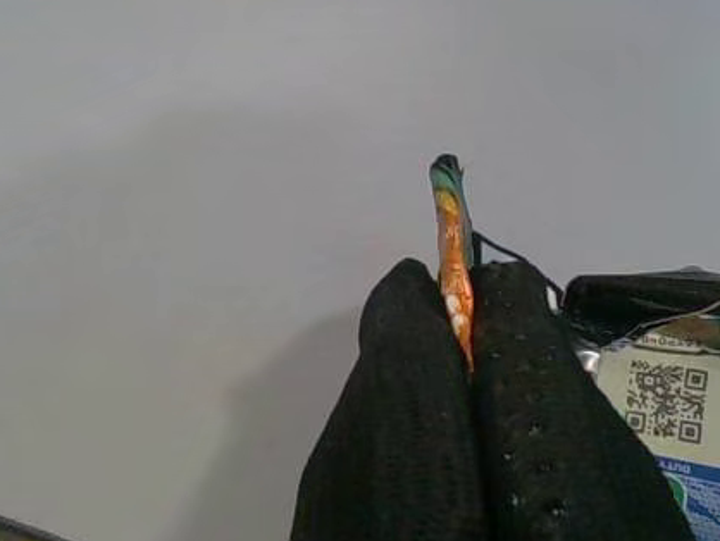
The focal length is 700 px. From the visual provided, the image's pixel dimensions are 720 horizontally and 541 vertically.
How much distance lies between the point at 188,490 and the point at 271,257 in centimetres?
5.3

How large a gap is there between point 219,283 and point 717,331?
0.095m

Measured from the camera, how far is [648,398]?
0.335 ft

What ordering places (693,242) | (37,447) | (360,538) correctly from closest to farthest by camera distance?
(360,538) < (37,447) < (693,242)

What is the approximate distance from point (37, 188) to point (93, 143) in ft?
0.062

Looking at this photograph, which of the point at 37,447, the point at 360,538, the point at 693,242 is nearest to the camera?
the point at 360,538

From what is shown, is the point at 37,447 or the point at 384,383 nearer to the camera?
the point at 384,383

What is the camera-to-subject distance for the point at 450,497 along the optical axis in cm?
5.9

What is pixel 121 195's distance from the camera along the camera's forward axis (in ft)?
0.535

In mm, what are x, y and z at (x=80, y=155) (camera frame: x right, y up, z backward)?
(-69, 28, -172)

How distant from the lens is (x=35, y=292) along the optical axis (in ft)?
0.472

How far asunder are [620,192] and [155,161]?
0.114 m

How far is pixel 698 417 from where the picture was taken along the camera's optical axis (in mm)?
99

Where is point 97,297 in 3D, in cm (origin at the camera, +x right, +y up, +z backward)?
(-5.4, -0.5, -14.3)

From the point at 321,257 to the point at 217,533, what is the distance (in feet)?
0.200

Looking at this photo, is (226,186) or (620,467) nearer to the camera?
(620,467)

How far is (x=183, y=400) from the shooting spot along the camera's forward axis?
12.9 centimetres

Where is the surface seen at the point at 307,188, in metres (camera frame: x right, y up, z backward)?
(-0.013, 0.020, -0.165)

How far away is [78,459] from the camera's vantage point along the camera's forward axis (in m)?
0.121

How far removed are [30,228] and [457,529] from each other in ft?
0.430

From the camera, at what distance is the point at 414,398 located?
67mm

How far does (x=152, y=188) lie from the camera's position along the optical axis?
0.540ft

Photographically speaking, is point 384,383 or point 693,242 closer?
point 384,383
